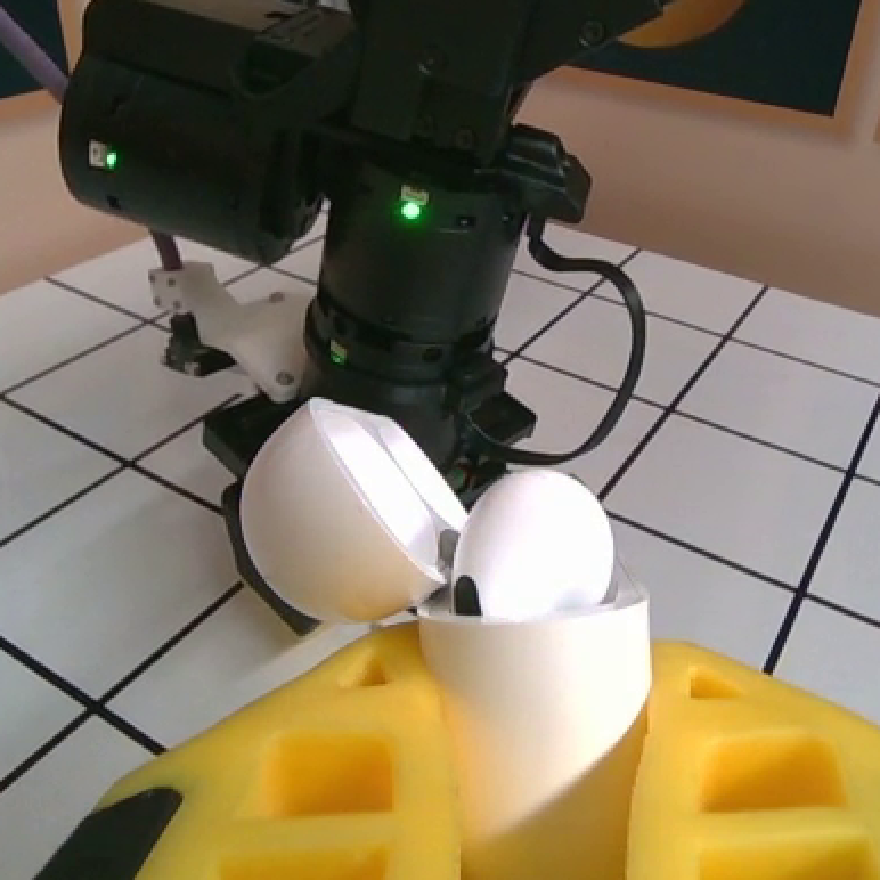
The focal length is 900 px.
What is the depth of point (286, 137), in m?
0.240
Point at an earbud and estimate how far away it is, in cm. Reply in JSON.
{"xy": [534, 548], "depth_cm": 8.1}
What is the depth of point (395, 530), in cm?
7.7
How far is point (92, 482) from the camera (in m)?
0.419
